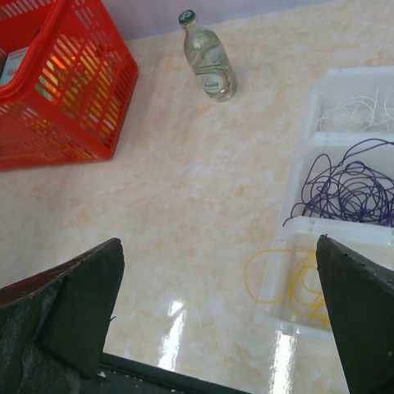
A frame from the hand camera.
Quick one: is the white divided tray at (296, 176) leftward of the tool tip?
no

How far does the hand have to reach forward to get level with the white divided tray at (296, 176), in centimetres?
That'd be 23 centimetres.

